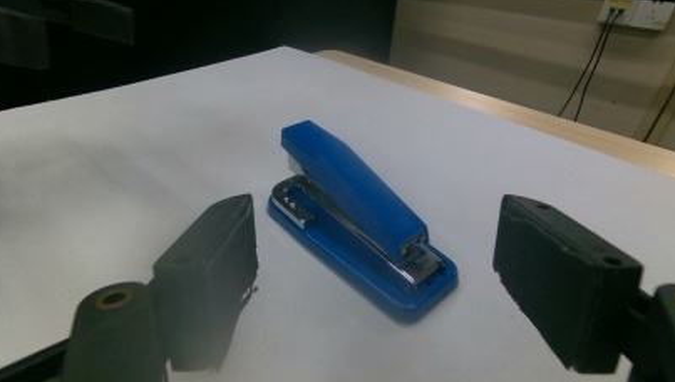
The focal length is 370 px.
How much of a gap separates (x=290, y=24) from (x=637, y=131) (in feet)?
3.819

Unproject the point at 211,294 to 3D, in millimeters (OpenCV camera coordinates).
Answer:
(-24, 19, 69)

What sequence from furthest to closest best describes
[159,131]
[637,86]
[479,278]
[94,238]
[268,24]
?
1. [637,86]
2. [268,24]
3. [159,131]
4. [94,238]
5. [479,278]

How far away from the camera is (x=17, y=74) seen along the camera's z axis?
2.012ft

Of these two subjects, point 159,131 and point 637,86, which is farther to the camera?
point 637,86

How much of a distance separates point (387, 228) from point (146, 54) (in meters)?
0.762

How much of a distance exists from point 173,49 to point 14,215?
24.72 inches

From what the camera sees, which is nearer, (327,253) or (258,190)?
(327,253)

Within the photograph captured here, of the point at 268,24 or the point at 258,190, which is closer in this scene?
the point at 258,190

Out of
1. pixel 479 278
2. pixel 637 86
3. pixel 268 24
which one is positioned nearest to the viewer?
pixel 479 278

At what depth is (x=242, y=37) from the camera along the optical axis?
890mm

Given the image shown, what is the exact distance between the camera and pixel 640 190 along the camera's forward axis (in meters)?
0.275

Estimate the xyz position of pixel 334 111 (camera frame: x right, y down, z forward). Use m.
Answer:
(-0.003, -0.086, 0.397)

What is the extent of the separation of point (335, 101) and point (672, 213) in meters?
0.315

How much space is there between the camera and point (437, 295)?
190 mm

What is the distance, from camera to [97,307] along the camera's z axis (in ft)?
0.199

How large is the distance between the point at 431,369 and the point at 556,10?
1384 millimetres

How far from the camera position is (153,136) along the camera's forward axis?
14.04 inches

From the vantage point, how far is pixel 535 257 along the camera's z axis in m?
0.077

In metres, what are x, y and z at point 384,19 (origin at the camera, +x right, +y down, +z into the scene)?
(0.167, -0.607, 1.285)

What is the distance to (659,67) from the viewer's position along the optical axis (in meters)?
1.087

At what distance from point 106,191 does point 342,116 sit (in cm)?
22.6

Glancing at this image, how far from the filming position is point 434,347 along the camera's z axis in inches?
6.84
